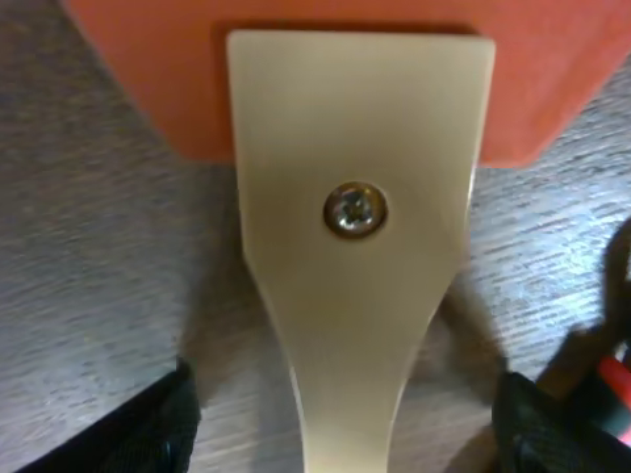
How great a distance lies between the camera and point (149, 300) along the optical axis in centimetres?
9.1

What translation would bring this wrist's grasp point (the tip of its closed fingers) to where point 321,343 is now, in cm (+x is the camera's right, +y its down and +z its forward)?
(-0.4, -1.6, -2.1)

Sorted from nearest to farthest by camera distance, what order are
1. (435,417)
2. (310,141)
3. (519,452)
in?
(310,141) < (519,452) < (435,417)

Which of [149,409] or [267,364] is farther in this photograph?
[267,364]

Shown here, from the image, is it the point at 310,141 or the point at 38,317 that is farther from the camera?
the point at 38,317

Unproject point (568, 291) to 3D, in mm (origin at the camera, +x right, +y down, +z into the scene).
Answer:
(52, 11, 84)

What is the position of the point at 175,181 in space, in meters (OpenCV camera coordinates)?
(-0.026, -0.010, 0.080)

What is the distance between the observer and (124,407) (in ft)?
0.246

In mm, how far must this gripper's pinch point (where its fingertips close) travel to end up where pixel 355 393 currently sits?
17

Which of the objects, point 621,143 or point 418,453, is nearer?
point 621,143

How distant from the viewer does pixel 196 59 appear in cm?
5.8

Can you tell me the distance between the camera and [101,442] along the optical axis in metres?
0.064

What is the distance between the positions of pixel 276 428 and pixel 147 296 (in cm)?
4.5

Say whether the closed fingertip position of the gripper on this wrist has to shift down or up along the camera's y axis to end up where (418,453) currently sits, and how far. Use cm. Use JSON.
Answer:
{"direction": "down", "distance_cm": 2.0}

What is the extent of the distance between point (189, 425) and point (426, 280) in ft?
0.202

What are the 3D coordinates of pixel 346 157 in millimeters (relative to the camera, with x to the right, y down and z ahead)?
(4, -11, 60)

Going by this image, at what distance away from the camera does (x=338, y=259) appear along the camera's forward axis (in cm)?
6.7

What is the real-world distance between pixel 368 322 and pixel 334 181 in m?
0.025

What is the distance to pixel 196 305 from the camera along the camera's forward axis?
0.296ft

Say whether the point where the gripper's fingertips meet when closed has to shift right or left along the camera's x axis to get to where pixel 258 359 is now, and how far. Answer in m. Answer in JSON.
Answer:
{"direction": "left", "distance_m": 0.018}

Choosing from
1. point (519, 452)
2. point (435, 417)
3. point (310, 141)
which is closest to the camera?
point (310, 141)

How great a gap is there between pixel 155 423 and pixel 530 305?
0.076m

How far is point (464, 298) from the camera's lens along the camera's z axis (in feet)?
0.284

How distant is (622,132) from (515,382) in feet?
0.167

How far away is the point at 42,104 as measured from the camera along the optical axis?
0.076 m

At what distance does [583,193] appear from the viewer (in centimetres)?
7.6
